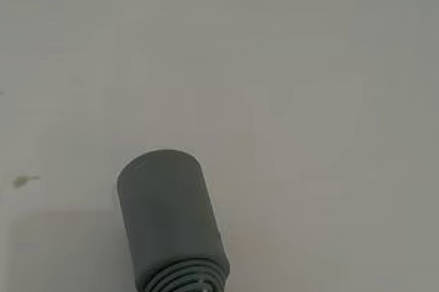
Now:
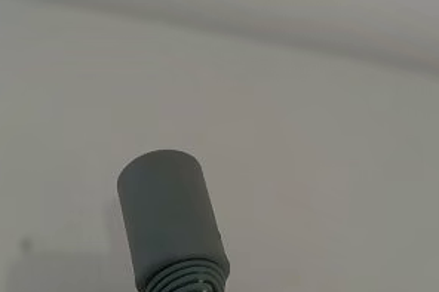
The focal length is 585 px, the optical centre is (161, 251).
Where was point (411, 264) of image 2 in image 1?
out of view
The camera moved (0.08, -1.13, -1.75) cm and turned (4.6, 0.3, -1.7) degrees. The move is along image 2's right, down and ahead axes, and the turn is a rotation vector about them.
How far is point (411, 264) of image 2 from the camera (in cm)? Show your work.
In image 1: out of view, so can't triangulate
Depth by eye ~ 21.6 cm
